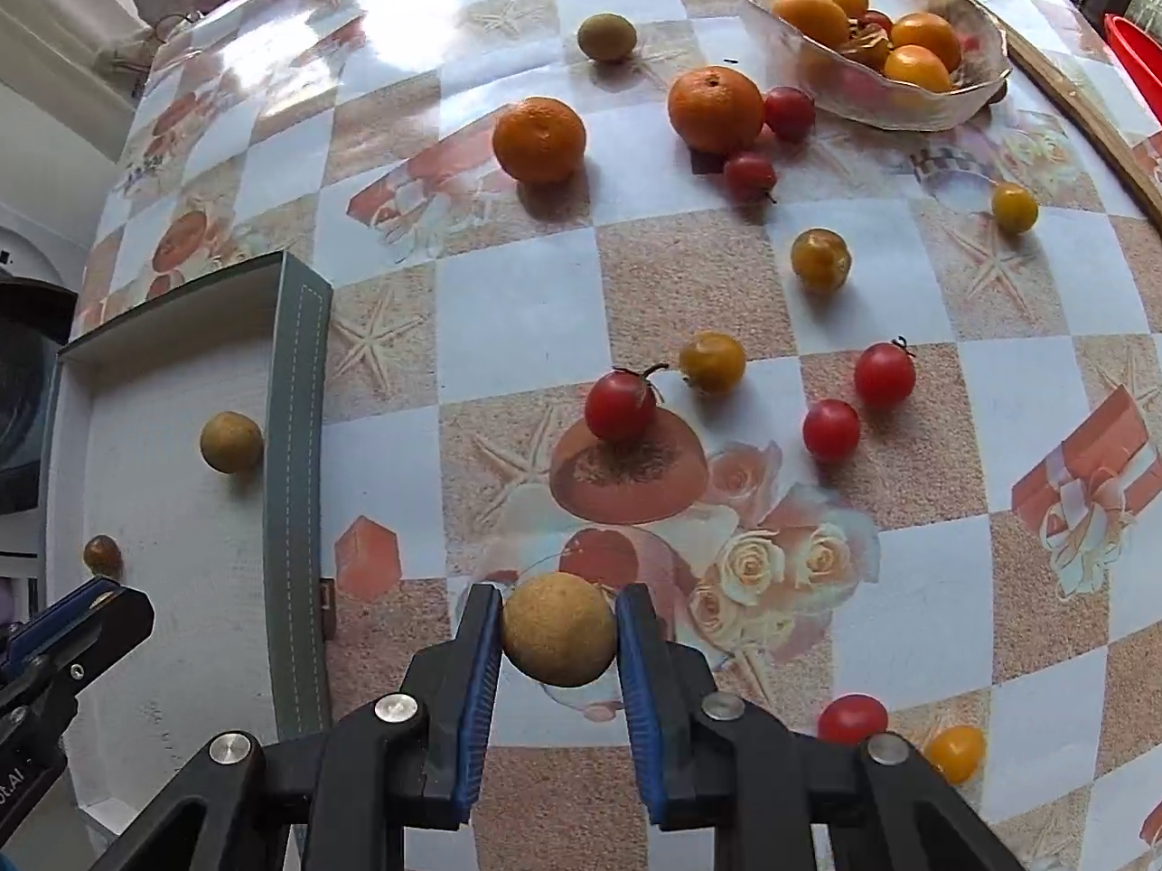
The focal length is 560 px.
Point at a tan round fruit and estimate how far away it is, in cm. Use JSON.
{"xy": [561, 635], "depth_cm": 10.4}
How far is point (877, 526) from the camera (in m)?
0.163
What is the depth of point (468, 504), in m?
0.197
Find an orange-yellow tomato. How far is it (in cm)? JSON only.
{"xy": [958, 749], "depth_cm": 13.0}
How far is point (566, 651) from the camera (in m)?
0.104
